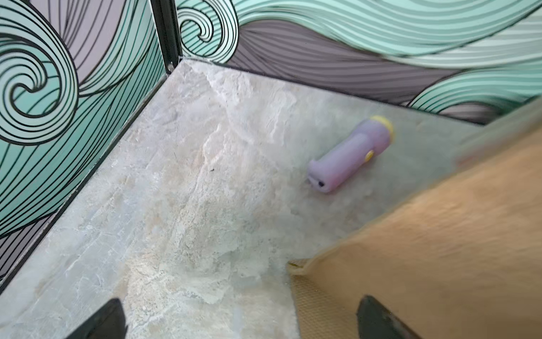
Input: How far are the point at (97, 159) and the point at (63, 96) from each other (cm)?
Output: 10.2
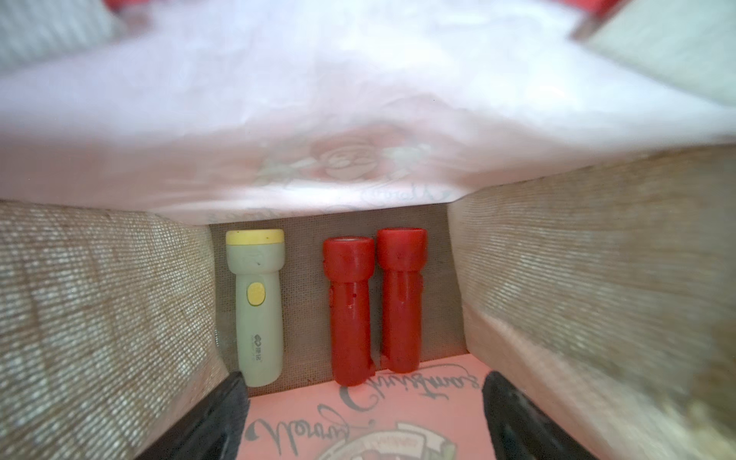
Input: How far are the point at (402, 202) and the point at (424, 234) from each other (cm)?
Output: 3.2
